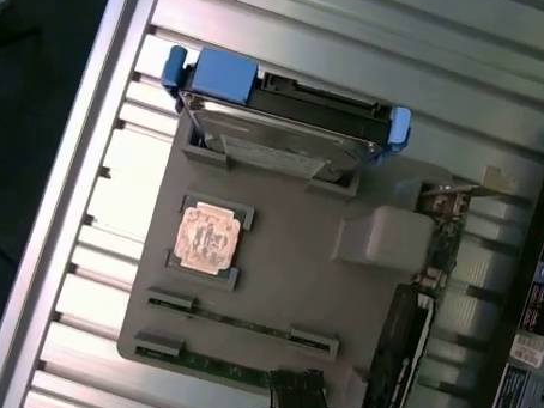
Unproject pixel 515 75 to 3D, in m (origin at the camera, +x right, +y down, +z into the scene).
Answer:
(0.196, -0.103, 0.386)

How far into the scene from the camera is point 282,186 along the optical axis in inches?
14.33

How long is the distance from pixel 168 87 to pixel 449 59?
10.15 inches

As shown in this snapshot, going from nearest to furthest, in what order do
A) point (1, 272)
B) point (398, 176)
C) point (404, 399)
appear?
1. point (404, 399)
2. point (398, 176)
3. point (1, 272)

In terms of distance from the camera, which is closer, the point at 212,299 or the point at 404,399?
the point at 404,399

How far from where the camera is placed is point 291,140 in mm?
240

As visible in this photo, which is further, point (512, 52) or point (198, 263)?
point (512, 52)

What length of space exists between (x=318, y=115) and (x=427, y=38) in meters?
0.216

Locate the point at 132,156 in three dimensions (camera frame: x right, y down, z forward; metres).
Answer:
(-0.110, -0.037, 0.371)

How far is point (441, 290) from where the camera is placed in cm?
28.9

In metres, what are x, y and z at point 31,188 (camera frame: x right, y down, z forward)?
(-0.596, -0.038, 1.159)

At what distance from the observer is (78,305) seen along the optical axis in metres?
0.361

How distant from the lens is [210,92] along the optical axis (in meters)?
0.215

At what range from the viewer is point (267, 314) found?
0.356 m

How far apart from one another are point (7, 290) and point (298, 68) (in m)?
1.067

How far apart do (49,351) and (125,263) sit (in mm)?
90

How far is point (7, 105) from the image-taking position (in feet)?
3.882

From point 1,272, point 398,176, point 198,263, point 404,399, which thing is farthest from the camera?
point 1,272

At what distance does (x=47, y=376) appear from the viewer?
35.6 cm

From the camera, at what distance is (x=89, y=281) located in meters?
0.363

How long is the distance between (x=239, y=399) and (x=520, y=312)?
0.225m

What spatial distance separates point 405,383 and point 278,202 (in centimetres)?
15.6

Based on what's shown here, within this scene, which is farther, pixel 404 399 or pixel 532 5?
pixel 532 5
